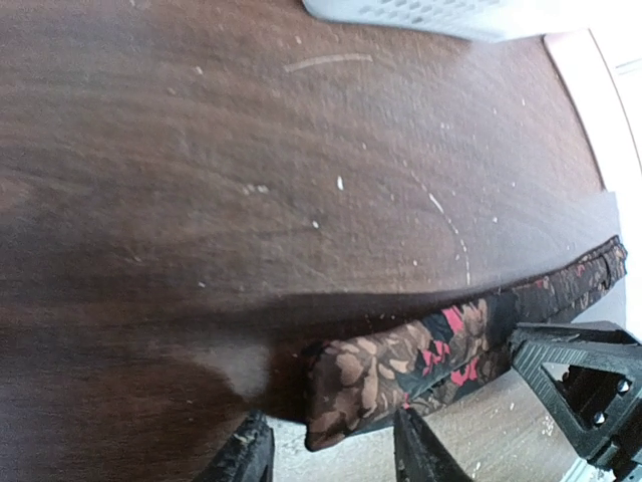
Euclidean distance the spot at pixel (84, 441) to the spot at pixel (291, 281) (meters): 0.09
Euclidean distance the spot at pixel (495, 111) to the spot at pixel (243, 427) (meters): 0.26
Euclidean distance the spot at pixel (565, 285) to the spot at pixel (320, 293) (meters): 0.24
the spot at pixel (565, 285) compared to the spot at pixel (320, 293), nearer: spot at pixel (320, 293)
camera range gap the spot at pixel (495, 111) over the spot at pixel (291, 281) (meters): 0.11
depth reading for the spot at pixel (84, 441) (meters): 0.07
the spot at pixel (243, 427) camera depth (meters): 0.08
the spot at pixel (390, 169) depth (from camera) (meters): 0.15
